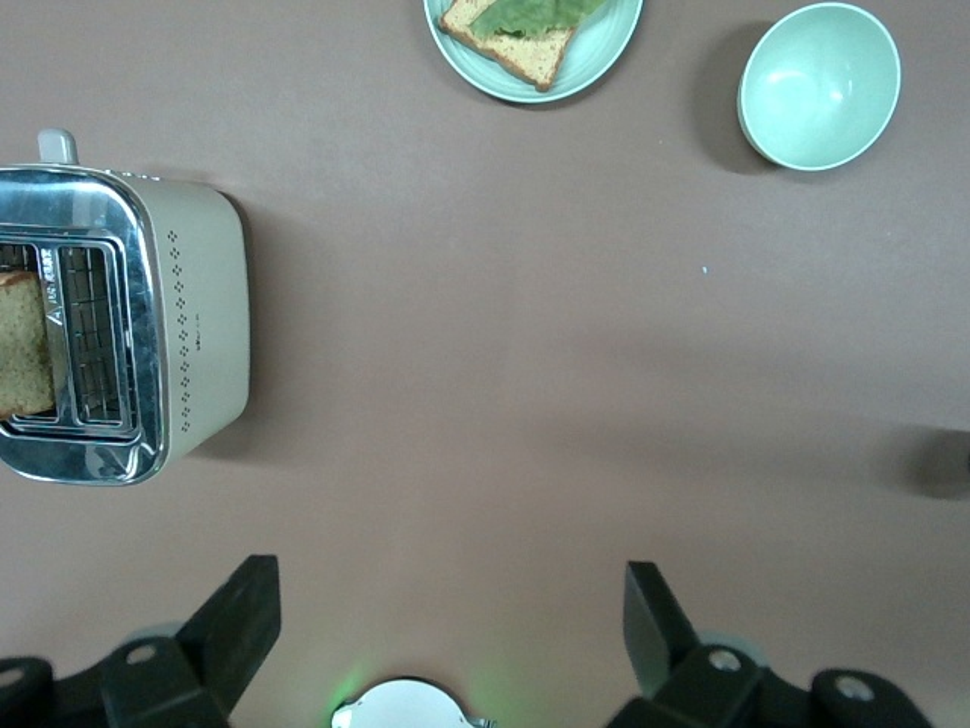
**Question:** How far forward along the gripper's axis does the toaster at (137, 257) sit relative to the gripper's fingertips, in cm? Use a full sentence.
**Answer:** The gripper's remaining advance to be level with the toaster at (137, 257) is 28.2 cm.

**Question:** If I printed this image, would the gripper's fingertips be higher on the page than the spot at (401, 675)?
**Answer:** Yes.

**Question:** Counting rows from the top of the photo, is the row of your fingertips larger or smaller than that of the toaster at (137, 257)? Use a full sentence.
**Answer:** The row number is larger for the fingertips.

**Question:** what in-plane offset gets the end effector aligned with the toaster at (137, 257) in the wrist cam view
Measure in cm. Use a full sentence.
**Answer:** To point right at the toaster at (137, 257), I need to shift 25.3 cm to the left and 12.3 cm up.

